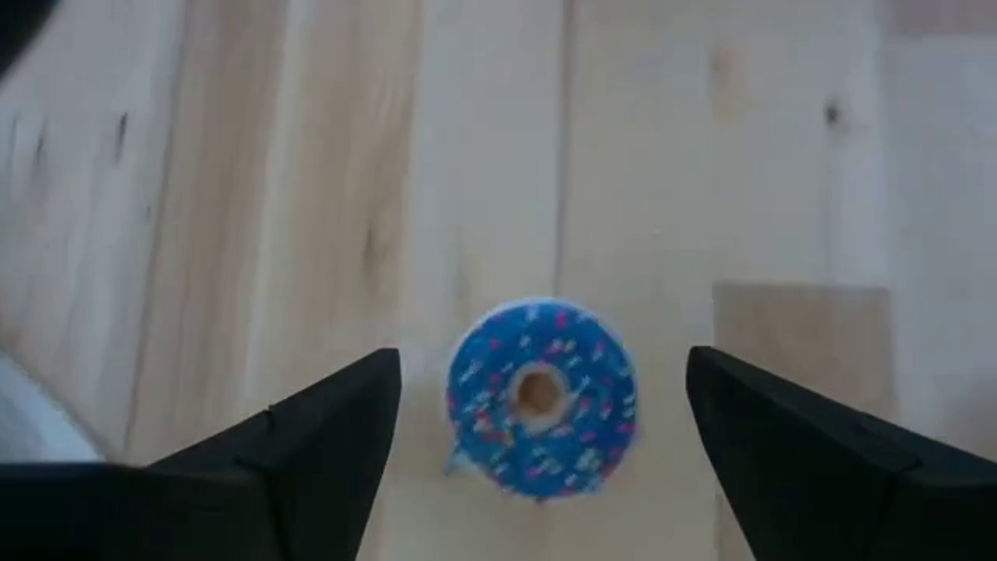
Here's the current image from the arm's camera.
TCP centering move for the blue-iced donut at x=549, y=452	right 0 centimeters and down 2 centimeters
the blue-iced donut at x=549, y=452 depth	12 centimeters
